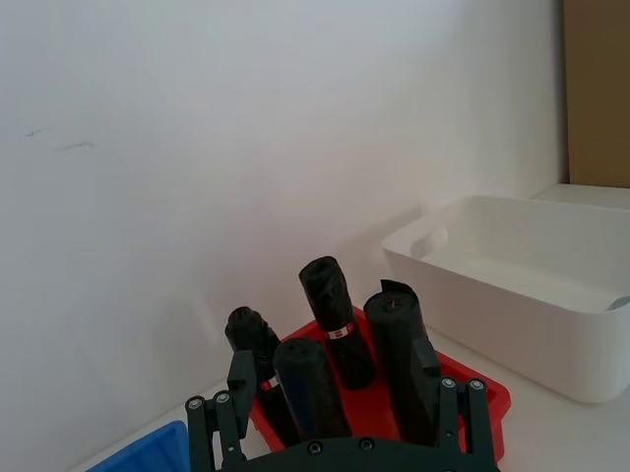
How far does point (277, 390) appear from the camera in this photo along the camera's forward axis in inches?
14.78

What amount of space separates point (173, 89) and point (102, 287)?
24.5 cm

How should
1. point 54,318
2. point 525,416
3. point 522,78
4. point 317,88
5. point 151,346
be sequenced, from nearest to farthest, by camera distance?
point 525,416 < point 54,318 < point 151,346 < point 317,88 < point 522,78

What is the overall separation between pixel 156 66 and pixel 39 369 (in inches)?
14.39

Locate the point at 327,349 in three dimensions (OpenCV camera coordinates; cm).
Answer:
(1.2, 13.3, 43.4)

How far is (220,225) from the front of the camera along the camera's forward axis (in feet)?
1.657

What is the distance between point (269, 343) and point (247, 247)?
0.632 feet

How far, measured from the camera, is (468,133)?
68.7cm

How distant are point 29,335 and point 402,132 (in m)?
0.562

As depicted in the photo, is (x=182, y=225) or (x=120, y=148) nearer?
(x=120, y=148)

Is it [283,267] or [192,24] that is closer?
[192,24]

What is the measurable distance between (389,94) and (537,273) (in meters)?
0.340

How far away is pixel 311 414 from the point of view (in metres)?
0.284

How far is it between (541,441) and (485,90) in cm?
56.9

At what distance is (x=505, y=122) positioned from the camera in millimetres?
728

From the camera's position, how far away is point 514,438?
13.83 inches

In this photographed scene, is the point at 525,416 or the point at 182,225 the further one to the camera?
the point at 182,225

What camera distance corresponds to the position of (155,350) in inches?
19.32

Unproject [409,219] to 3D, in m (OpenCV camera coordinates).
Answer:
(0.156, -0.018, 0.656)

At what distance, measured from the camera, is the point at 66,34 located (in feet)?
1.291

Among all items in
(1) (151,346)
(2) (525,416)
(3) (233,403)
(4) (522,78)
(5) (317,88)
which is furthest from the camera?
(4) (522,78)

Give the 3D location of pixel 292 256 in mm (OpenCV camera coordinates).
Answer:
(-35, 37, 564)

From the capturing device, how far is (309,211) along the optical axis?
564 millimetres
